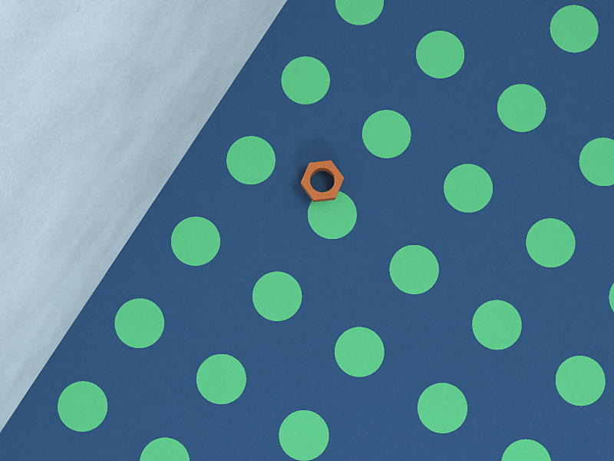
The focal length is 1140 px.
Q1. Please tell me the depth of the nut at (325,167) as seen from the camera. Use millimetres.
A1. 388 millimetres.

Q2. Which one is more distant from the lens: point (77,300) or point (72,52)?
A2. Point (77,300).

Q3. i need the depth for point (315,126)
Use millimetres.
A3. 397 millimetres.

Q4. Between point (72,52) and the nut at (325,167), how far is it (millimetres)?
A4. 170 millimetres.

Q5. If I'm looking through this camera, how far away is point (85,254) (millimetres)?
A5. 346 millimetres.

Q6. Compute the depth of point (214,66) in camera coordinates. Use millimetres.
A6. 356 millimetres.

Q7. What's the camera depth reading for point (407,251) (millimetres)?
A7. 392 millimetres.

Q8. So how far is point (407,251) from point (214,66) (millimetres)?
A8. 94 millimetres.

